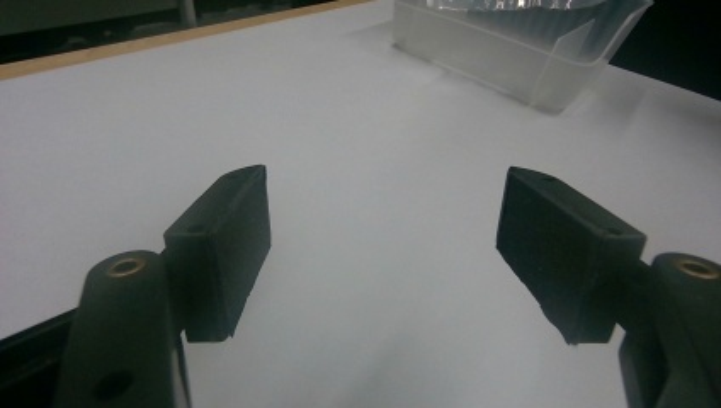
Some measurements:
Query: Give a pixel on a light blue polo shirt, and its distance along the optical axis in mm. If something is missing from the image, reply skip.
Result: skip
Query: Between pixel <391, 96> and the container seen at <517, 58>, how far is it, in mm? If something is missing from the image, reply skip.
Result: about 126 mm
